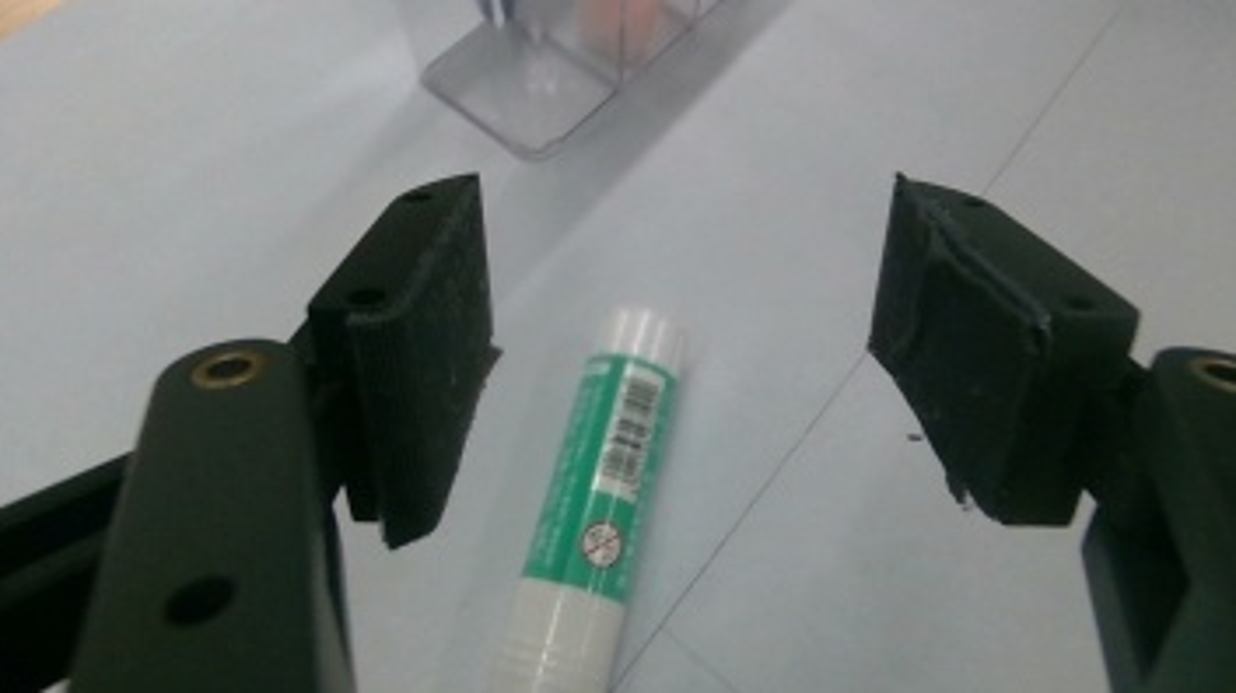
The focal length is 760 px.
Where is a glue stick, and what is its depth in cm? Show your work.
Position in the image: (593, 502)
Endpoints: (546, 498), (644, 527)
Apparent size = √((644 − 546)² + (527 − 498)²) = 102 px
Real size ≈ 2.4 cm
Distance = focal length × real size ÷ apparent size = 760 × 2.4 ÷ 102 = 17.9 cm
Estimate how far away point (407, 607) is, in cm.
18.6
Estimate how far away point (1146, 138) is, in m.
0.260
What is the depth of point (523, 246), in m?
0.233
